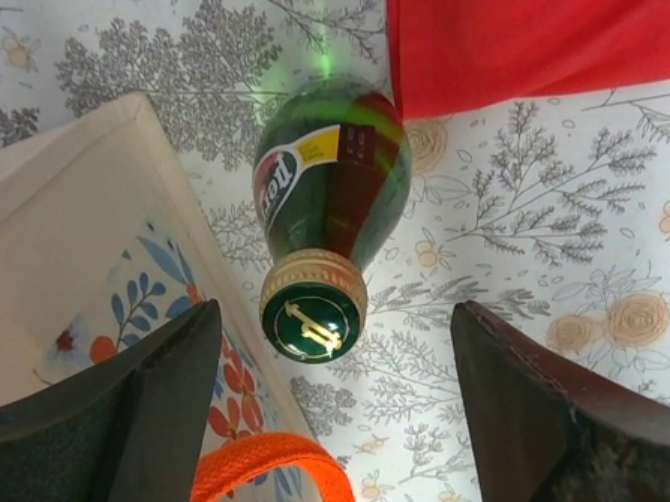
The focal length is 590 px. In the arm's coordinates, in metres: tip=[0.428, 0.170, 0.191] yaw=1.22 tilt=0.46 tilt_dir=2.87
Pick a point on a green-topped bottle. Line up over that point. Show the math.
Green-topped bottle: pixel (330, 176)
Going straight down, the gripper lands at: (335, 300)
Gap right in the image ≈ -0.004 m
Gap up in the image ≈ 0.014 m
Image right, in the arm's axes = (cos(yaw), sin(yaw)) = (cos(1.22), sin(1.22)) = (0.344, 0.939)
Image up, in the arm's axes = (-sin(yaw), cos(yaw)) = (-0.939, 0.344)
Move = gap right * image right + gap up * image up = -0.004 * (0.344, 0.939) + 0.014 * (-0.939, 0.344) = (-0.015, 0.001) m
Target = tip + move = (0.428, 0.170) + (-0.015, 0.001) = (0.413, 0.171) m
Distance to move = sqrt((-0.015)^2 + 0.001^2) = 0.015 m
Lined up to begin with (within 0.02 m)? 0.015 < 0.02, so yes
